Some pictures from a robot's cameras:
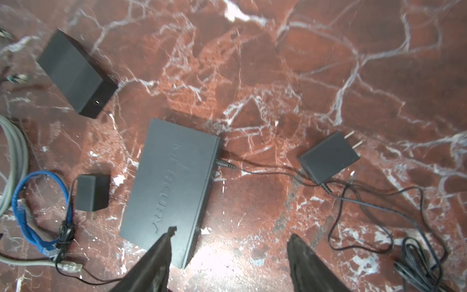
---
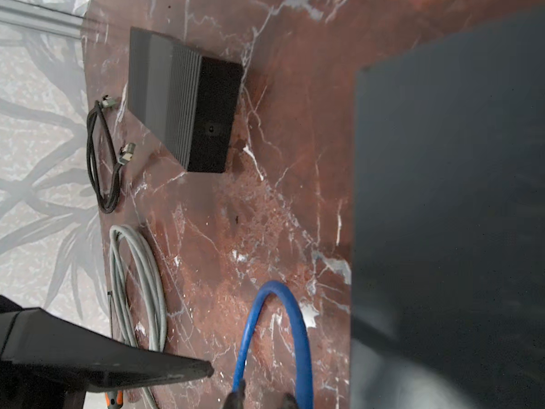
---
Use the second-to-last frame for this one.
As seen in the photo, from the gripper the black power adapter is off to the right.
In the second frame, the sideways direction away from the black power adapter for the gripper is right.
